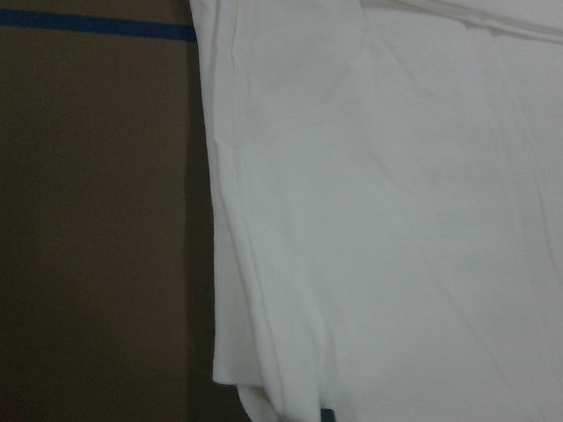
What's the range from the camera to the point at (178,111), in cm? 20.0
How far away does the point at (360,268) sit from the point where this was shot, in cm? 18.6
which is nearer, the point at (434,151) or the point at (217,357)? point at (217,357)
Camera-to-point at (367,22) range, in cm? 23.6
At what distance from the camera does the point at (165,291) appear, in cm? 17.1
